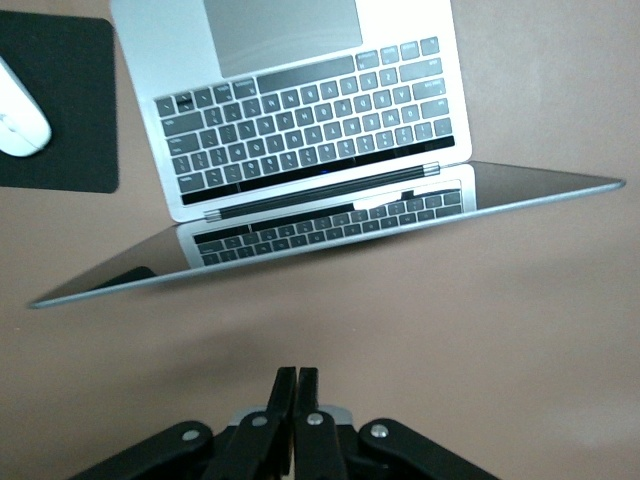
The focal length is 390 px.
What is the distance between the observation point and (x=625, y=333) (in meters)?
0.409

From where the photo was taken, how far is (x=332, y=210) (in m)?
0.324

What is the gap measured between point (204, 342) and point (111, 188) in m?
0.185

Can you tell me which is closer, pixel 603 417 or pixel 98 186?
pixel 98 186

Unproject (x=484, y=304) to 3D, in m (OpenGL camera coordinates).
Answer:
(0.169, -0.063, -0.405)

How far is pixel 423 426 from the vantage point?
0.433 meters

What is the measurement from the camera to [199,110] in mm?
366

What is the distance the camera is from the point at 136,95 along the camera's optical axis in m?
0.364

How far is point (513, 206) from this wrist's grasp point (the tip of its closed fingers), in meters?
0.139

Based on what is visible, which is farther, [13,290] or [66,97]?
[13,290]

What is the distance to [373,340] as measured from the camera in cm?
41.4

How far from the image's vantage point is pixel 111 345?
41.9cm

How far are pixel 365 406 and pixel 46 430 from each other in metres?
0.365

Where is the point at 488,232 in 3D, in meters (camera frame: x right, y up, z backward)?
(0.167, 0.012, -0.391)

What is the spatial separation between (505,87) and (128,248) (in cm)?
40.2

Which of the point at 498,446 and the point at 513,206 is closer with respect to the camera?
the point at 513,206

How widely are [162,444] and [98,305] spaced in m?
0.362

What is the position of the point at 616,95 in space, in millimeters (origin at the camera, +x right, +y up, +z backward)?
(278, 141, -364)

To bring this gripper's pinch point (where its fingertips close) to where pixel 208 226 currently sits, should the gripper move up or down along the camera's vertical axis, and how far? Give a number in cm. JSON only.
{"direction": "up", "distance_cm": 7.8}

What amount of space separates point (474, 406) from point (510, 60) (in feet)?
1.178

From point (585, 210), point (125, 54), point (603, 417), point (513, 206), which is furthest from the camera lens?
point (603, 417)

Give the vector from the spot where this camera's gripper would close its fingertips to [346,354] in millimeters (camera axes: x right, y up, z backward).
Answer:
(35, -56, -253)

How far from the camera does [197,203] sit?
1.254 feet

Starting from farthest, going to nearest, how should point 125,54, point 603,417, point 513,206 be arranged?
point 603,417 > point 125,54 > point 513,206

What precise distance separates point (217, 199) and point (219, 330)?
0.461ft

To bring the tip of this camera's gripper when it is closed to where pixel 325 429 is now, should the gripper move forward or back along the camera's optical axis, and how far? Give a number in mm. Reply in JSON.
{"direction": "back", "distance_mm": 53}

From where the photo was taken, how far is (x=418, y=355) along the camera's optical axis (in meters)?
0.417
